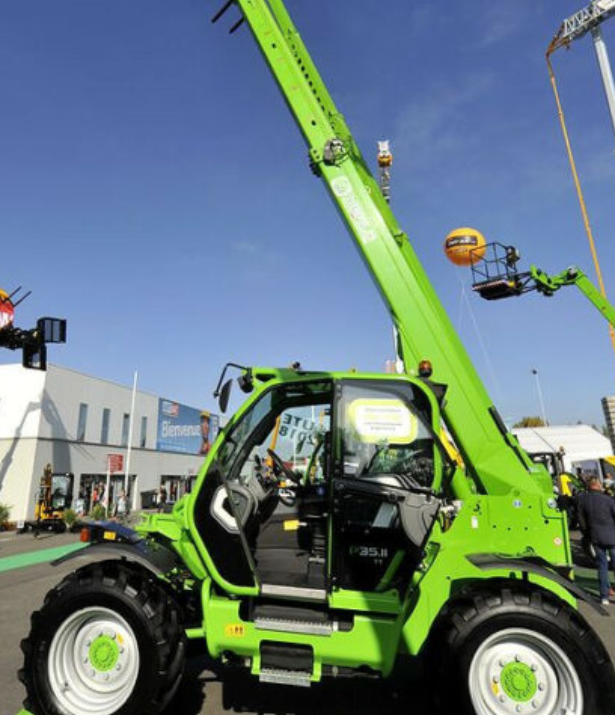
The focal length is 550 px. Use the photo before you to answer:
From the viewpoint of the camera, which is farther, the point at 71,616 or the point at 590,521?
the point at 590,521

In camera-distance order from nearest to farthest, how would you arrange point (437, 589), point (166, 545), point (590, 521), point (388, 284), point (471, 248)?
point (437, 589)
point (166, 545)
point (388, 284)
point (590, 521)
point (471, 248)

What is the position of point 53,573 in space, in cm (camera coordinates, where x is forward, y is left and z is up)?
(1140, 523, -439)

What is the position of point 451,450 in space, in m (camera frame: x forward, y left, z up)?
(4.56, -1.15, -0.73)

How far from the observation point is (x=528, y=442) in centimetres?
4134

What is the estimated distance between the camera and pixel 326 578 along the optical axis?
3896 mm

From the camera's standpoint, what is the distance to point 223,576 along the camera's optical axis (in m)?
3.98

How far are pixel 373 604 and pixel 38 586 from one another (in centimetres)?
837

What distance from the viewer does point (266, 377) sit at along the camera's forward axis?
169 inches

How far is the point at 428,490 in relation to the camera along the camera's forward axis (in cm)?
401

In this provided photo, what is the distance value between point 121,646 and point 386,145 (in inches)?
682

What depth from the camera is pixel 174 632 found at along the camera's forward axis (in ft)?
12.4

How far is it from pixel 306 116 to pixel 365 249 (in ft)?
5.51

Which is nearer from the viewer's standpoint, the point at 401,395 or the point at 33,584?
the point at 401,395

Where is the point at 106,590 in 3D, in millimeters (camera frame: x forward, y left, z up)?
(3748, 1354, -1543)

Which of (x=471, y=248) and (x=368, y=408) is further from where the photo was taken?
(x=471, y=248)

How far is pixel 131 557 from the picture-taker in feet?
12.9

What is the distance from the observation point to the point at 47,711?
366cm

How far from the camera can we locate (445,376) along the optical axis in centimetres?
520

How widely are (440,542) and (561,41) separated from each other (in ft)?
131

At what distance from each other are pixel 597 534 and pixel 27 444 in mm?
25365

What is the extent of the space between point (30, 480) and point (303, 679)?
26.3m

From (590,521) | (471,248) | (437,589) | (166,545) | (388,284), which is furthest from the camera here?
(471,248)
